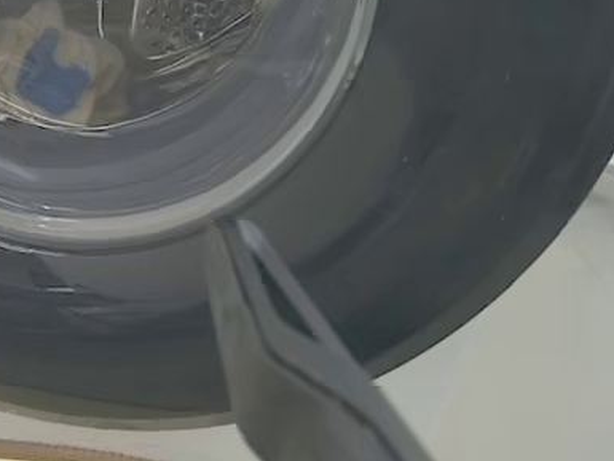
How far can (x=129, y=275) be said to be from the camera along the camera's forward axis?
0.448 meters

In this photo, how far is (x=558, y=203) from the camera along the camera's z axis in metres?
0.365

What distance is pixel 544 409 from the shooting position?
0.946m

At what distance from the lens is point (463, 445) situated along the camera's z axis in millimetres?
862

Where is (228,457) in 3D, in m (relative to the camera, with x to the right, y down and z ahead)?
(-0.057, 0.162, 0.590)

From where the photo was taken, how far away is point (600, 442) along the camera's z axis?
93.2cm

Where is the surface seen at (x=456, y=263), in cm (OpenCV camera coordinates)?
(6.4, 1.4, 39.7)

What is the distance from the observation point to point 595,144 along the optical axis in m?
0.347

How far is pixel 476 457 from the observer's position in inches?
33.70

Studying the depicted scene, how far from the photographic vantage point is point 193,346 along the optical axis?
455 millimetres

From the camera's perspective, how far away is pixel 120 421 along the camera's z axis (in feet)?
1.444

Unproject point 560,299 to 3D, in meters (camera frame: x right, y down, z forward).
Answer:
(0.305, 0.081, 1.143)
